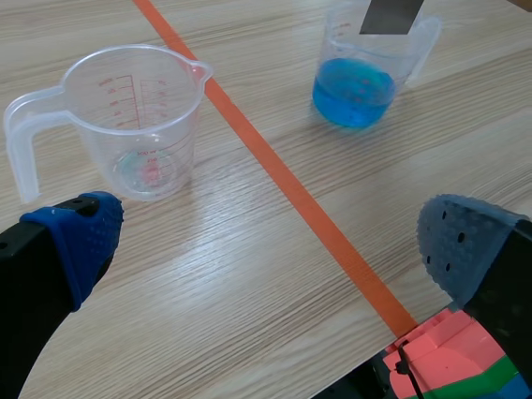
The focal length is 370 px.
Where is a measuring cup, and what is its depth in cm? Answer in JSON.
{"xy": [131, 97], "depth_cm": 28.5}
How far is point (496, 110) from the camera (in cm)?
40.9
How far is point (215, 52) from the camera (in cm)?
42.2
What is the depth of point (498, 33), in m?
0.52
